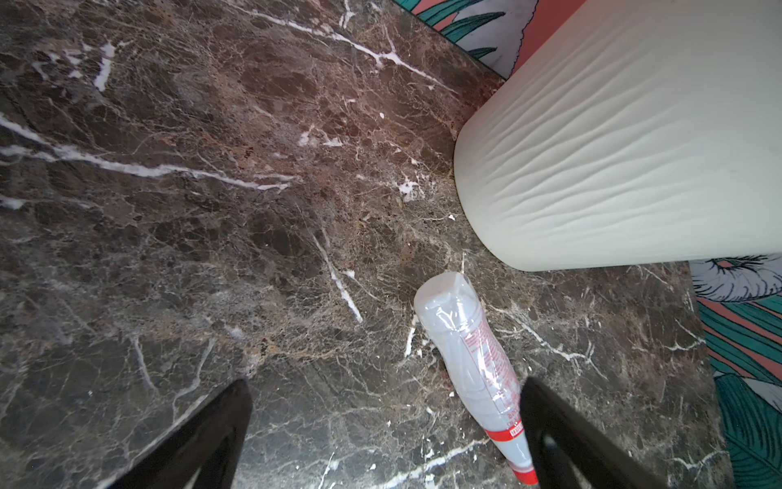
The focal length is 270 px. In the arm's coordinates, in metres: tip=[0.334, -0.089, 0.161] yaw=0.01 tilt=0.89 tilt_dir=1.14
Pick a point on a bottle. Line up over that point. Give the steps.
Bottle: pixel (452, 316)
Where the gripper would land: (299, 358)
Error right in the picture ≈ 0.102 m
Error up in the picture ≈ 0.029 m
Picture right, in the arm's axes = (cos(yaw), sin(yaw)) = (cos(0.01), sin(0.01)) = (1.000, 0.010)
Picture up, in the arm's axes = (-sin(yaw), cos(yaw)) = (-0.010, 1.000)
Move = error right · picture right + error up · picture up = 0.102 · (1.000, 0.010) + 0.029 · (-0.010, 1.000) = (0.102, 0.030) m
Goal = tip + move = (0.334, -0.089) + (0.102, 0.030) = (0.436, -0.059) m
Distance to move = √(0.102² + 0.030²) = 0.106 m
Already lined up (within 0.02 m)? 0.106 ≥ 0.02, so no
